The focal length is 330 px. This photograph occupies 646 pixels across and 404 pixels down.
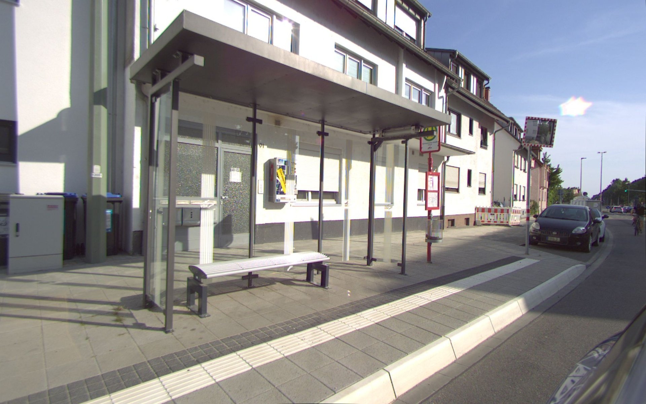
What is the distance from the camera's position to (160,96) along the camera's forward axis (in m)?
3.71

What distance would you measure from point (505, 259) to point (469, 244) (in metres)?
2.22

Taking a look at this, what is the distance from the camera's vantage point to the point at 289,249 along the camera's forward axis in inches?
282

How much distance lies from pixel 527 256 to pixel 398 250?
322 centimetres

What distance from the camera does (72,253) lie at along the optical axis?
551 cm

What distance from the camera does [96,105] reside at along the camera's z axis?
17.1 ft

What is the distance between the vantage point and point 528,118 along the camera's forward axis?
28.2 ft

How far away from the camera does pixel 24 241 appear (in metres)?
4.71

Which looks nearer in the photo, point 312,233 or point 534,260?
point 534,260

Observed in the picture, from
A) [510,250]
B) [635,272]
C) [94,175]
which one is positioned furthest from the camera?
[510,250]

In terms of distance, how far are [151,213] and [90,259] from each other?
1166 mm

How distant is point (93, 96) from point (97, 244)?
2.22 meters

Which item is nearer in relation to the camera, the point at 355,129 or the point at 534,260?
the point at 355,129

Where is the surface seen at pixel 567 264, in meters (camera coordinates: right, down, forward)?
(5.42, 1.38, 7.27)

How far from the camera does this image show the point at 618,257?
941 centimetres

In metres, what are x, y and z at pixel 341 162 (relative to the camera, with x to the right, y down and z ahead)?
(0.69, -1.03, 10.08)

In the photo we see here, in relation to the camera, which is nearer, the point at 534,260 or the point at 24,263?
the point at 24,263

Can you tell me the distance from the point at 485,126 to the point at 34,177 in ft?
71.2

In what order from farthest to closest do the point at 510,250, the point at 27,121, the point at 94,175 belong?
the point at 510,250, the point at 27,121, the point at 94,175

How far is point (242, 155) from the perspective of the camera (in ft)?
24.9

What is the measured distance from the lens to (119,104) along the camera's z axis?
658 centimetres

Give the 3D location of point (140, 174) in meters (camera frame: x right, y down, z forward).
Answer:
(-3.20, -0.40, 6.00)

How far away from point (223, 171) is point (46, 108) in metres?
3.17
